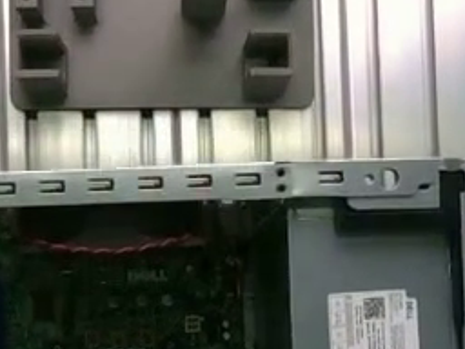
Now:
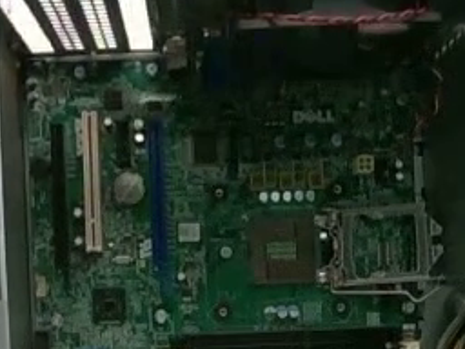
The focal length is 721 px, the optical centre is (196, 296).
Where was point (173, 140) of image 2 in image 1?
[13, 300]
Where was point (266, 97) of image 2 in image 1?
[102, 258]
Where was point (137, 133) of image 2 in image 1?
out of view
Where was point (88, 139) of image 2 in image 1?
out of view
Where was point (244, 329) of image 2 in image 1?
out of view
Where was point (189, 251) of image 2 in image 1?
out of view
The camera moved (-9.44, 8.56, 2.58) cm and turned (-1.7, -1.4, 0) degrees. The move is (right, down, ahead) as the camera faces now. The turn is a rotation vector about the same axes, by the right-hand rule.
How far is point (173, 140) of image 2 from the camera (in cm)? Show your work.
Same point in image 1: (13, 300)
Lens distortion: small
Corrected for the turn = (13, 300) rotated by (1.7, 1.4, 0) degrees = (32, 279)
Parallax in x = 32 - 173 = -141 px
Pixels from centre = 32 - 196 = -164 px
Depth = (focal length * move right - pixels from centre * move ahead) / parallax = (721 * (-9.44) - (-164) * 2.58) / (-141) = (-6806.24 - (-423.12)) / (-141) = -6383.12 / (-141) = 45.3 cm
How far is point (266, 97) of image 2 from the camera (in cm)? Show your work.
Same point in image 1: (102, 258)
Lens distortion: small
Corrected for the turn = (102, 258) rotated by (1.7, 1.4, 0) degrees = (120, 237)
Parallax in x = 120 - 266 = -146 px
Pixels from centre = 120 - 196 = -76 px
Depth = (focal length * move right - pixels from centre * move ahead) / parallax = (721 * (-9.44) - (-76) * 2.58) / (-146) = (-6806.24 - (-196.08)) / (-146) = -6610.16 / (-146) = 45.3 cm
